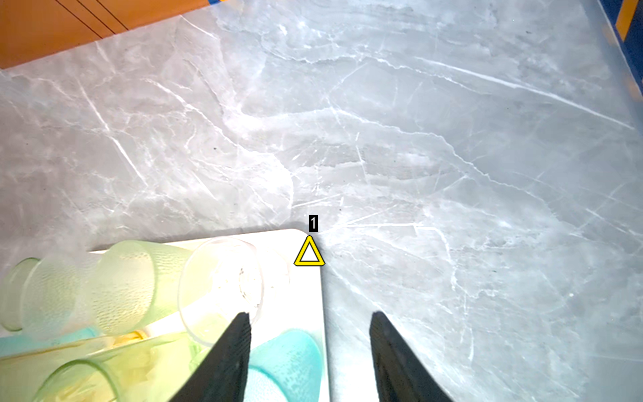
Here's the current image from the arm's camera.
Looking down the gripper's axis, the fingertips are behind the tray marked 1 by 15.0cm.
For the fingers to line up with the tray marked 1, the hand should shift 0.2cm left.
